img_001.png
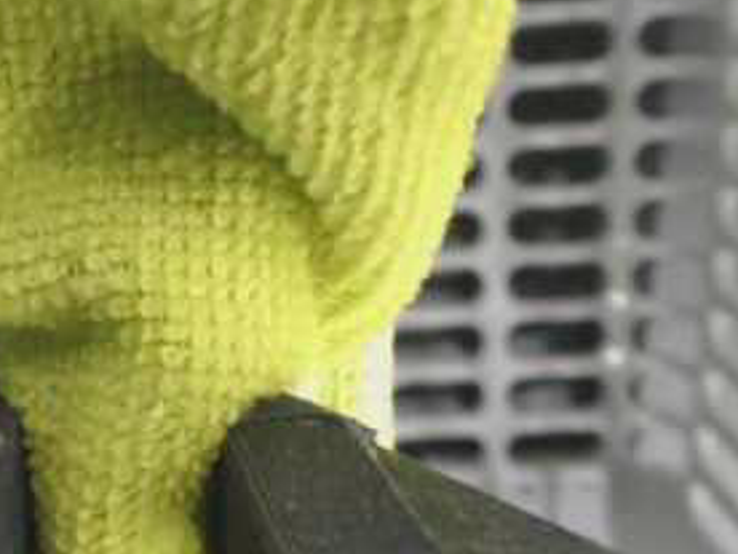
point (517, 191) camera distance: 0.398 m
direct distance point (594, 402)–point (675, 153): 0.063 m
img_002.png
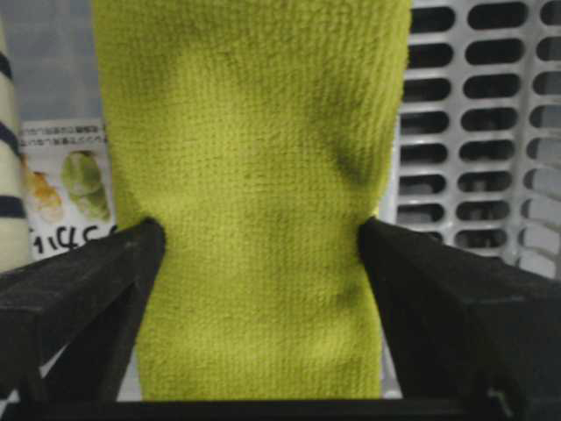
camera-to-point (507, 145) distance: 0.240 m
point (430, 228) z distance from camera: 0.251 m
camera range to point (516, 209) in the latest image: 0.246 m
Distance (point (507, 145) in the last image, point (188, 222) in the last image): 0.154 m
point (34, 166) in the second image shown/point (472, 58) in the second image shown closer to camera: point (34, 166) in the second image shown
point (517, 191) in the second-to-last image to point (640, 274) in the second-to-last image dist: 0.036 m
